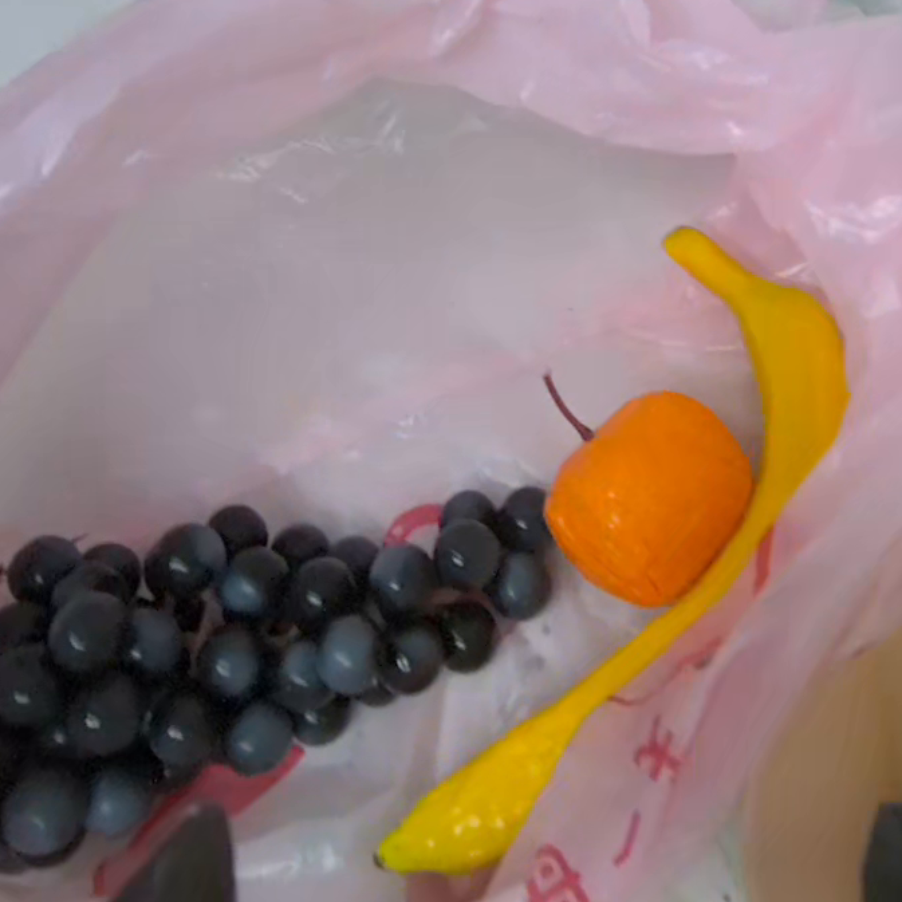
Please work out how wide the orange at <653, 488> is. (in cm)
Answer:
Approx. 4.6 cm.
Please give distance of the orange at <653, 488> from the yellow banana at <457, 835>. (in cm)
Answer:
Approx. 9.4 cm.
